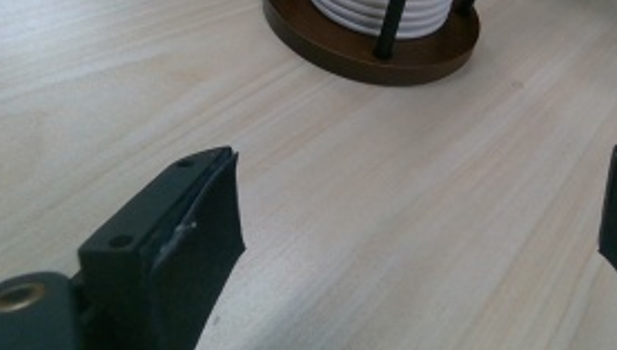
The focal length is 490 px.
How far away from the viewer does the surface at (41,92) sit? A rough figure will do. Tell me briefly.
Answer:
Somewhere near 18 cm.
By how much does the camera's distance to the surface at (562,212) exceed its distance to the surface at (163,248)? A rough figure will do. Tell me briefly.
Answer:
Depth difference is 11 cm.
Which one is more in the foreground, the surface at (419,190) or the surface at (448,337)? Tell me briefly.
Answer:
The surface at (448,337).
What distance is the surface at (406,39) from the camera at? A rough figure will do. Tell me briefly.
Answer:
It's 21 cm away.
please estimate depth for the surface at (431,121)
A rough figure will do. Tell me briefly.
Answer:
The surface at (431,121) sits about 20 cm away.
